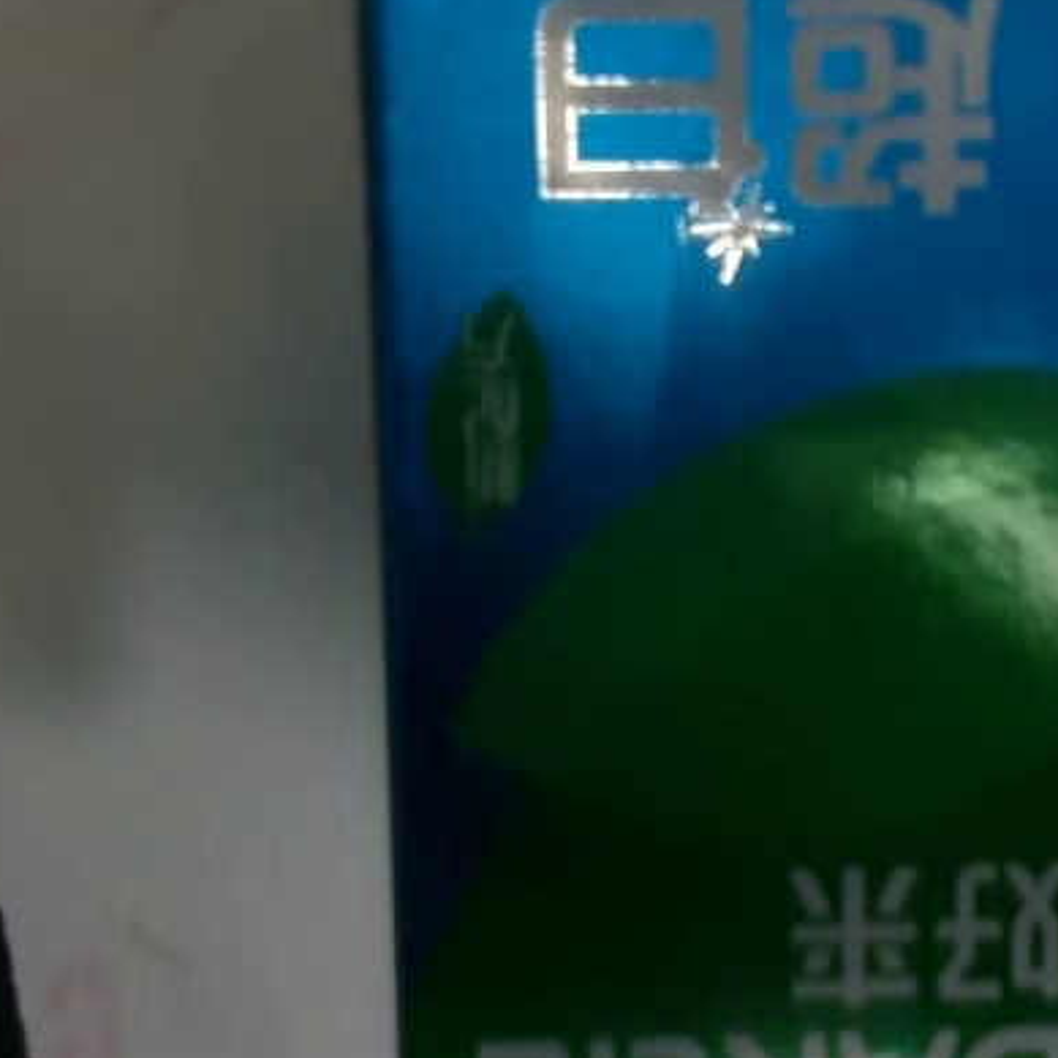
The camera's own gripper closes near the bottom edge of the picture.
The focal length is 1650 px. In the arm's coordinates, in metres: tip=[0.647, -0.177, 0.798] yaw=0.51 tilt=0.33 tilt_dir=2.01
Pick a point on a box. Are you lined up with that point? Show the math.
Box: at (762, 645)
Going straight down, the gripper lands at: (695, 1030)
Offset right in the image ≈ 0.004 m
Offset up in the image ≈ 0.028 m
Image right, in the arm's axes = (cos(yaw), sin(yaw)) = (cos(0.51), sin(0.51)) = (0.873, 0.488)
Image up, in the arm's axes = (-sin(yaw), cos(yaw)) = (-0.488, 0.873)
Move = offset right × image right + offset up × image up = 0.004 × (0.873, 0.488) + 0.028 × (-0.488, 0.873) = (-0.010, 0.026) m
New position = tip + move = (0.647, -0.177) + (-0.010, 0.026) = (0.637, -0.151) m
Length of the move = √((-0.010)² + 0.026²) = 0.028 m
Lined up (within 0.02 m)? 0.028 ≥ 0.02, so no
